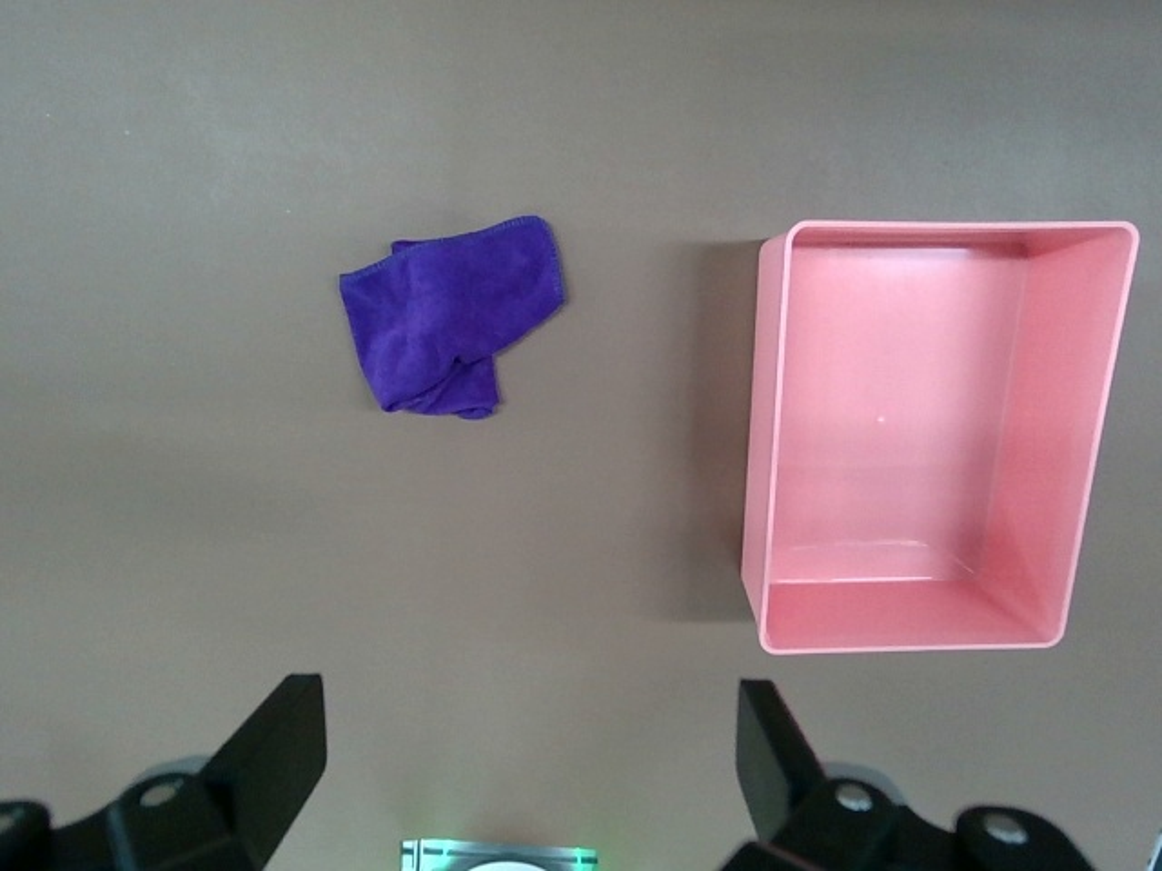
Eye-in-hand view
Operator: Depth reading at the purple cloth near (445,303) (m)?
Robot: 0.546 m
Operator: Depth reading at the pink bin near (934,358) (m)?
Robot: 0.587 m
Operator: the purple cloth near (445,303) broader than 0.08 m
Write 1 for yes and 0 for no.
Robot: 1
